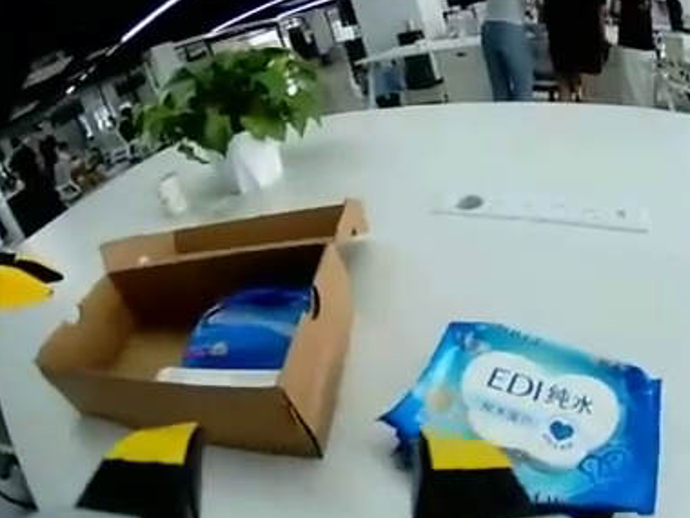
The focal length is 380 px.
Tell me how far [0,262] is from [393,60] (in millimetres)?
4562

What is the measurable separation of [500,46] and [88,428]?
2879mm

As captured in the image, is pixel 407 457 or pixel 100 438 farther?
pixel 100 438

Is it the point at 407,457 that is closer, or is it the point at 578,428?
the point at 578,428

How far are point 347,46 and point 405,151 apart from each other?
5.62m

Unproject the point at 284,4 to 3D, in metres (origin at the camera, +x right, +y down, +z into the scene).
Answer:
(-0.905, -4.234, 5.282)

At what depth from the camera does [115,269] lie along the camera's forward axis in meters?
0.40

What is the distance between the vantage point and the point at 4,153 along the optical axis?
156.61 inches

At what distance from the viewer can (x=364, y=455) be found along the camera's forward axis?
0.802 feet

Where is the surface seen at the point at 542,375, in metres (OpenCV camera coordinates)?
(0.131, 0.076, 0.220)

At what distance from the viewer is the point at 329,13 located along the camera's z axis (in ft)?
17.82

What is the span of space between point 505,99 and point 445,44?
3.235ft

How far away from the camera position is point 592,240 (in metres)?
0.36

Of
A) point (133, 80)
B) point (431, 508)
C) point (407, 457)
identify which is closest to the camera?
point (431, 508)

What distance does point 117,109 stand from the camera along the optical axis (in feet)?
16.85

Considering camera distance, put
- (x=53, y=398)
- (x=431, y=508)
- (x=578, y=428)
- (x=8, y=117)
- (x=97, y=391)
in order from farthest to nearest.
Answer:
(x=8, y=117) → (x=53, y=398) → (x=97, y=391) → (x=578, y=428) → (x=431, y=508)

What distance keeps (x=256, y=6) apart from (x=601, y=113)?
6.28 meters

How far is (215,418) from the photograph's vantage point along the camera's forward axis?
242mm

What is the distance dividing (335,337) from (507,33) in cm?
268.9

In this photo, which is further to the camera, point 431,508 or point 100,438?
point 100,438

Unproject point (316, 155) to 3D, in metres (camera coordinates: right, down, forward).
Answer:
(-0.063, -0.241, 0.866)

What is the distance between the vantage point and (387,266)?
43.1 cm

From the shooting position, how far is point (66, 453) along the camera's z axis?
0.915 feet
